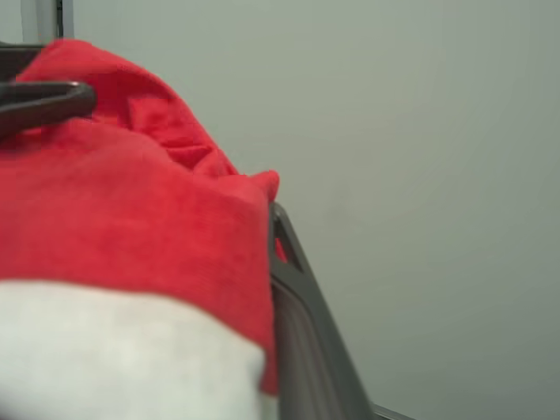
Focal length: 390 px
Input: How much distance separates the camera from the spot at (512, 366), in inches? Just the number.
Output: 24.2
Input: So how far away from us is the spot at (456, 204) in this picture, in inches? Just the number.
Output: 22.1
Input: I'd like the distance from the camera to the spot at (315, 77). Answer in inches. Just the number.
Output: 21.7
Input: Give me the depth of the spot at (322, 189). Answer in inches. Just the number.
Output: 24.0
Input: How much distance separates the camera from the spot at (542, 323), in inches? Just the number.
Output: 22.9
